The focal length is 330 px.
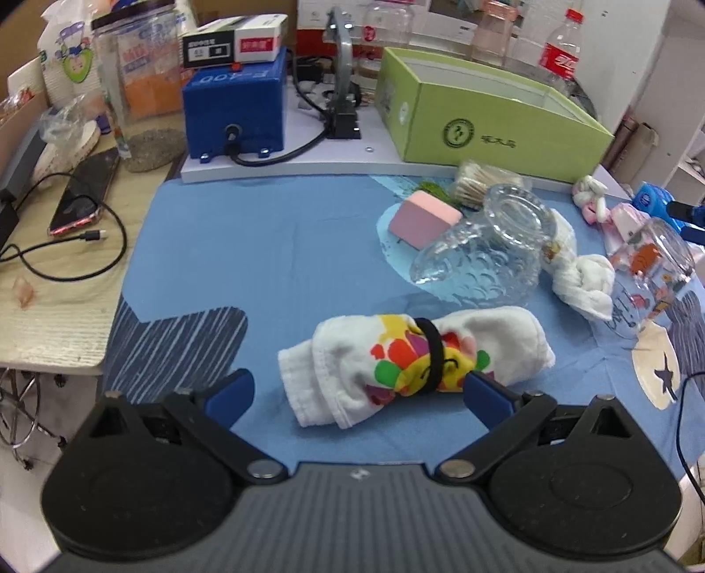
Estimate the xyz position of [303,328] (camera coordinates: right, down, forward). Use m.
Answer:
(-0.039, 0.023, 0.212)

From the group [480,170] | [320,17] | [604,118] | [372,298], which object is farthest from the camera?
[604,118]

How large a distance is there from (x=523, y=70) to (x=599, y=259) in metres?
0.416

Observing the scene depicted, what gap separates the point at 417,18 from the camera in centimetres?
39.2

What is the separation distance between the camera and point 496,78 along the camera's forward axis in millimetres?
374

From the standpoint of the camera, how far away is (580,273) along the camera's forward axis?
0.765 feet

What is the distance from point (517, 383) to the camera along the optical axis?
8.09 inches

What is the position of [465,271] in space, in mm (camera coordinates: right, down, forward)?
(67, -14, 208)

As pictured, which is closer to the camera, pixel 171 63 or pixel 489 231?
pixel 489 231

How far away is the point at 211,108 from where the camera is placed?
246 mm

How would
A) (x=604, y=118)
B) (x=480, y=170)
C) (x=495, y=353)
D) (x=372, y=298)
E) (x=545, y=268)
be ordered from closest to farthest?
(x=495, y=353) → (x=372, y=298) → (x=545, y=268) → (x=480, y=170) → (x=604, y=118)

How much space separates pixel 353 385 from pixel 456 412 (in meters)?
0.076

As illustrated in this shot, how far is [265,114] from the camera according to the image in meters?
0.266

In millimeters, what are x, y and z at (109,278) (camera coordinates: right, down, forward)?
(-213, -12, 215)

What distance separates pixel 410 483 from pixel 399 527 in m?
0.012

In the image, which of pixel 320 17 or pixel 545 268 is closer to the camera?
pixel 545 268

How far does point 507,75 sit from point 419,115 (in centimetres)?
24.4

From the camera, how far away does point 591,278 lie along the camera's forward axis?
0.223 m

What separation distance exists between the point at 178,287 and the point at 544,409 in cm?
23.5

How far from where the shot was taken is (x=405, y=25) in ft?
1.035

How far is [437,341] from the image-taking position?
17.3cm

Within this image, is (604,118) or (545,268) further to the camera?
(604,118)

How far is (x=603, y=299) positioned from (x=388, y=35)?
1.266 ft
